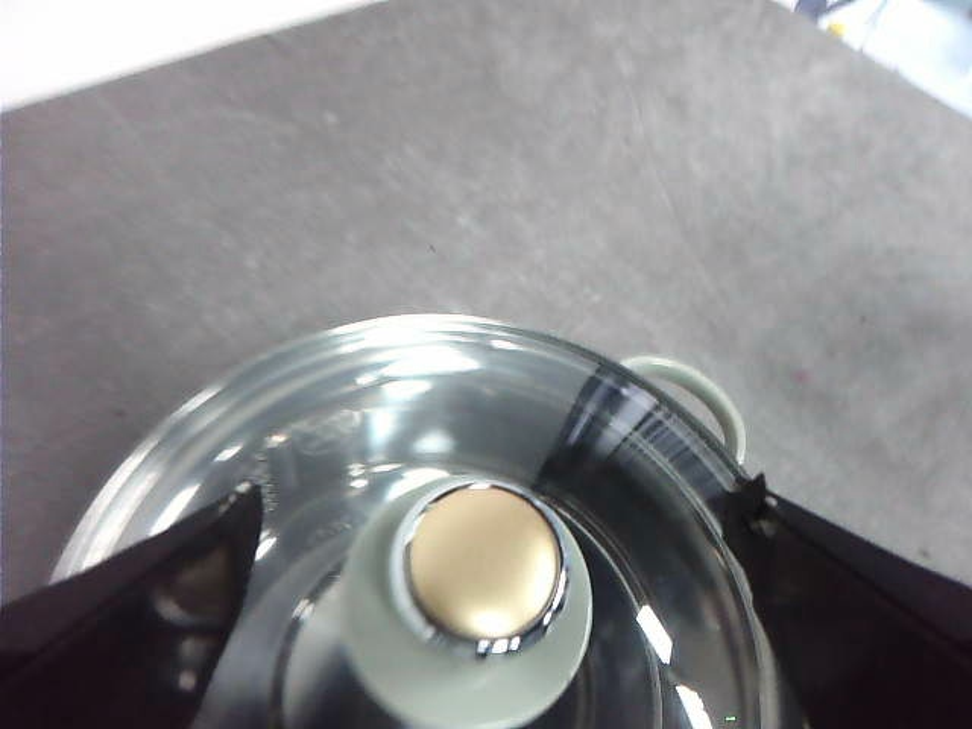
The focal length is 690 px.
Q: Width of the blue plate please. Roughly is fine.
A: not visible
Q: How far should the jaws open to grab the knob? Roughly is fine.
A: about 4cm
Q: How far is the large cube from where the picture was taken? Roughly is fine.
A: not in this picture
